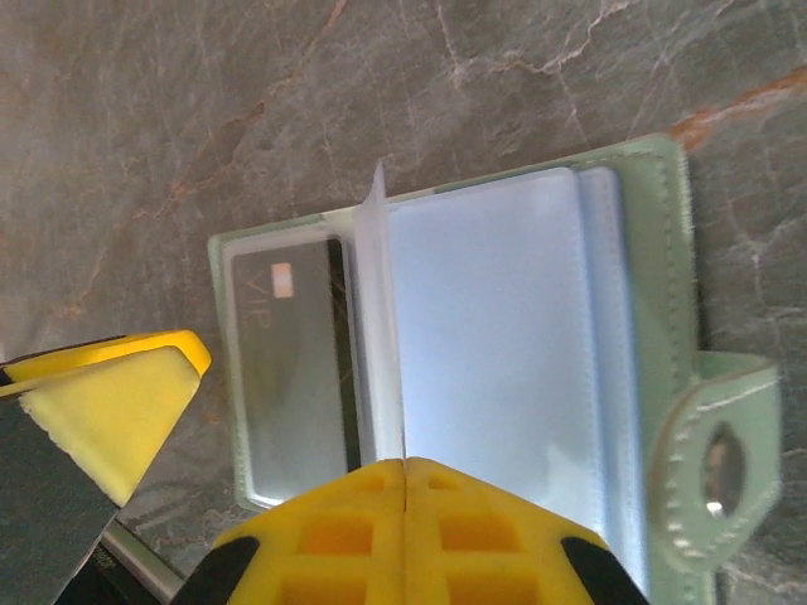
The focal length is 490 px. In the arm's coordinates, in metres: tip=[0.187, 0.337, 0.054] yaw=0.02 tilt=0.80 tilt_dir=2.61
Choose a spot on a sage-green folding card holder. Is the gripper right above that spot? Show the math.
Sage-green folding card holder: at (661, 252)
Spot straight below the gripper: (490, 442)
Error right in the image ~ 0.033 m
Error up in the image ~ 0.043 m
Image right, in the arm's axes = (cos(yaw), sin(yaw)) = (cos(0.02), sin(0.02)) = (1.000, 0.020)
Image up, in the arm's axes = (-sin(yaw), cos(yaw)) = (-0.020, 1.000)
Move = error right * image right + error up * image up = 0.033 * (1.000, 0.020) + 0.043 * (-0.020, 1.000) = (0.032, 0.044) m
Target = tip + move = (0.187, 0.337) + (0.032, 0.044) = (0.219, 0.381) m
Length of the move = sqrt(0.032**2 + 0.044**2) = 0.054 m
Lined up (within 0.02 m)? 0.054 >= 0.02, so no
